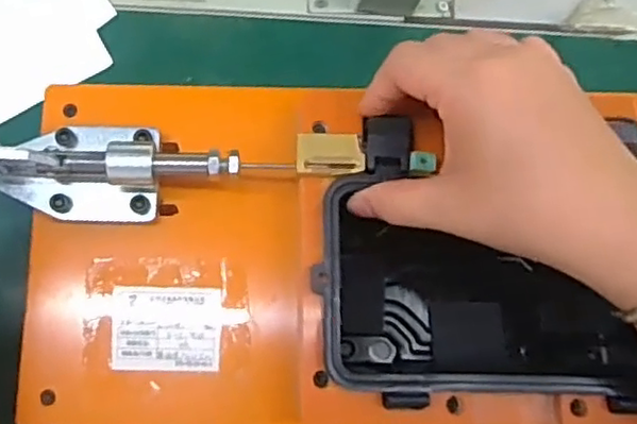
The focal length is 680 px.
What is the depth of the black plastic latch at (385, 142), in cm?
32.7
